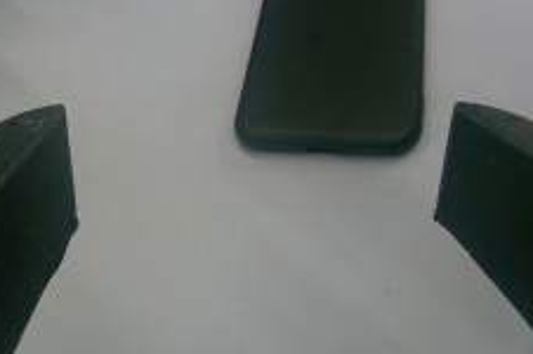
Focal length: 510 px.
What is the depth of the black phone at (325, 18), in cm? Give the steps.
Real size ≈ 7.5 cm
Edges: (260, 17), (422, 20)
Apparent size = √((422 − 260)² + (20 − 17)²) = 162 px
Depth = focal length × real size ÷ apparent size = 510 × 7.5 ÷ 162 = 23.6 cm
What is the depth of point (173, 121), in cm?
24.6
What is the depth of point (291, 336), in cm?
18.1
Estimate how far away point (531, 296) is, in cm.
8.1
